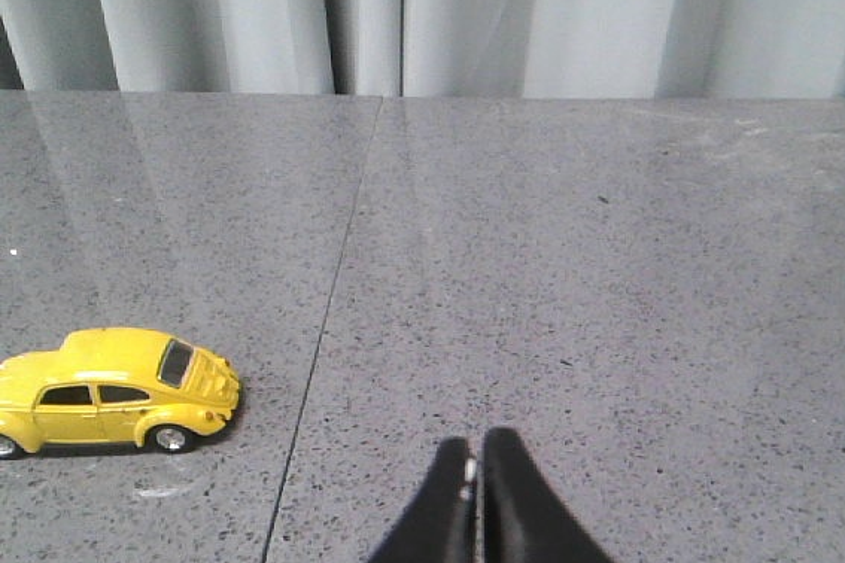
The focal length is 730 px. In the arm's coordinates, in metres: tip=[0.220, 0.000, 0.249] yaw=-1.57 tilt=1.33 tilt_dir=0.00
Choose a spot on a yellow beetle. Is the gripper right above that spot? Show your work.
Yellow beetle: pixel (137, 386)
Going straight down, the gripper lands: below the picture
Offset right in the picture ≈ -0.143 m
Offset up in the picture ≈ 0.145 m
Picture right, in the arm's axes = (cos(yaw), sin(yaw)) = (cos(-1.57), sin(-1.57)) = (0.001, -1.000)
Picture up, in the arm's axes = (-sin(yaw), cos(yaw)) = (1.000, 0.001)
Move = offset right × picture right + offset up × picture up = -0.143 × (0.001, -1.000) + 0.145 × (1.000, 0.001) = (0.145, 0.143) m
Goal = tip + move = (0.220, 0.000) + (0.145, 0.143) = (0.365, 0.143) m
Distance to move = √(0.145² + 0.143²) = 0.204 m
Lined up (within 0.02 m)? 0.204 ≥ 0.02, so no
